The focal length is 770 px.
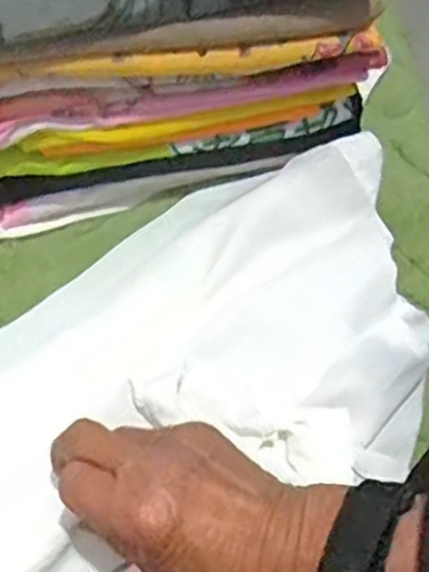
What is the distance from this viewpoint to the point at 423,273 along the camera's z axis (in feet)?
1.73

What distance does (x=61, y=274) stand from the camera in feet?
1.68

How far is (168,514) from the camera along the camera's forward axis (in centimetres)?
32.7

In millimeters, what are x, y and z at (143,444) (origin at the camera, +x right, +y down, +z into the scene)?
(-33, 72, 351)

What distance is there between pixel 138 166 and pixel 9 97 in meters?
0.10

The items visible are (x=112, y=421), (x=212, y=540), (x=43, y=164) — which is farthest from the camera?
(x=43, y=164)

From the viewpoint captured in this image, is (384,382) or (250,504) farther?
(384,382)

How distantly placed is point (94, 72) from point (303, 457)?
243 mm

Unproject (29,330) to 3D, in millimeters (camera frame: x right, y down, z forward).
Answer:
(-113, 27, 463)

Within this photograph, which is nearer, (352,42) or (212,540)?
(212,540)

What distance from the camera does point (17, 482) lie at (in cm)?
42.5

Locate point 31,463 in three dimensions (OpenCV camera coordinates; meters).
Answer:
(-0.103, 0.100, 0.428)

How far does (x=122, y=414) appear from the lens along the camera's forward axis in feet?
1.40

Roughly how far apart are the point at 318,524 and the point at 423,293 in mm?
234

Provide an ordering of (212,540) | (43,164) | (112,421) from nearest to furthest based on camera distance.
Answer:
(212,540), (112,421), (43,164)

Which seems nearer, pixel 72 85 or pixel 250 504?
pixel 250 504

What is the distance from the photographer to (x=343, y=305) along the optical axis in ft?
1.51

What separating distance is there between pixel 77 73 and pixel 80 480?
22.2 centimetres

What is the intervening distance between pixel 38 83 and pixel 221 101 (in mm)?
110

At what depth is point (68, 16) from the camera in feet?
1.27

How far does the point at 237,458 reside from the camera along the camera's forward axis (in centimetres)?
36.1

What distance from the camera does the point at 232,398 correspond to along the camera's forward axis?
1.425 ft

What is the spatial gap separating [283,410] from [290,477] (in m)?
0.04
